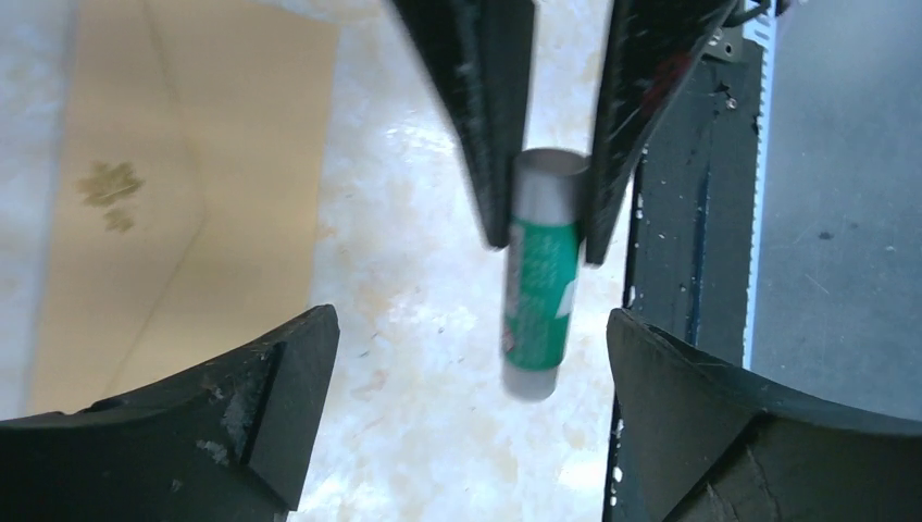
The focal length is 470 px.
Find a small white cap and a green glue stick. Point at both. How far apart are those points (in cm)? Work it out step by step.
Small white cap: pixel (530, 386), depth ≈ 13.8 cm
Green glue stick: pixel (548, 174), depth ≈ 10.3 cm
Gap across the image ≈ 5.6 cm
Depth gap = 13.8 - 10.3 = 3.5 cm
Distance = √(gap across the image² + depth gap²) = √(5.6² + 3.5²) = 6.6 cm
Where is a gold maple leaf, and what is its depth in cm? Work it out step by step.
Position in the image: (110, 185)
Edge pixels: (110, 165), (110, 204)
Span in the image = 204 - 165 = 39 px
True span ≈ 1.8 cm
Depth = focal length · true span / span in the image = 470 · 1.8 / 39 = 21.7 cm
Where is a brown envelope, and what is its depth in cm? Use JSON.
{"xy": [197, 119], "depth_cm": 22.6}
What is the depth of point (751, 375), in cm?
9.2
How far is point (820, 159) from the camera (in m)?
0.413
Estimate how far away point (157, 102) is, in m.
0.219
